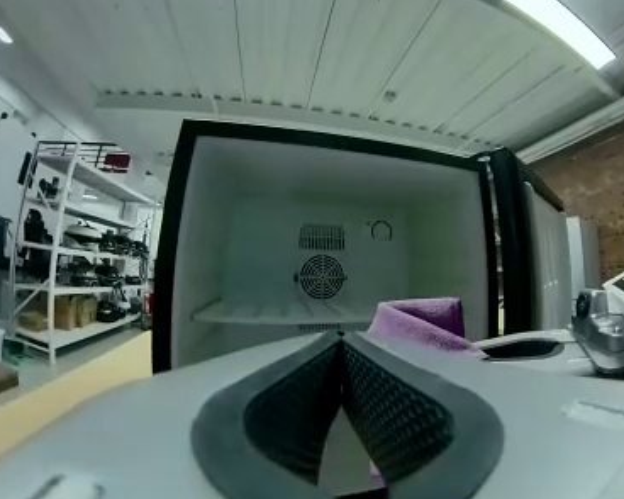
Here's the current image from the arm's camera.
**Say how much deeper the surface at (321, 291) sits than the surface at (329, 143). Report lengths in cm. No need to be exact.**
19 centimetres

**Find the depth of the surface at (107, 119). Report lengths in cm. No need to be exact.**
266 centimetres

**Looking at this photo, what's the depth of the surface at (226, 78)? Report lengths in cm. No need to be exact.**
222 centimetres

